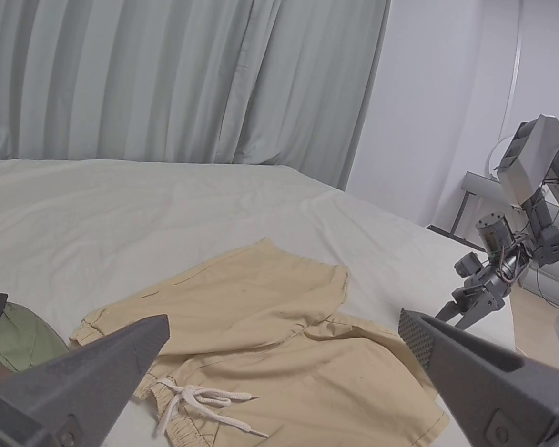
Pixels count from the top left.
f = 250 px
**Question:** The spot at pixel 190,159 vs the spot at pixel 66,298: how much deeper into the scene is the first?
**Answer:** 98.7 cm.

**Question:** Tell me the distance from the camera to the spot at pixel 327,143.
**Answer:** 197.2 cm.

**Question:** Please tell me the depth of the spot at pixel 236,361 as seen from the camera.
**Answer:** 28.2 cm.

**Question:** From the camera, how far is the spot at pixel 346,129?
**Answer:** 202.6 cm.

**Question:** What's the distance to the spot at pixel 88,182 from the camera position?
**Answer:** 67.4 cm.

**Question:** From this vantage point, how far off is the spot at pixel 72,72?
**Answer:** 67.4 cm.

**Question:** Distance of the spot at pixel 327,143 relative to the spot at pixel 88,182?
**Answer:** 174.1 cm.

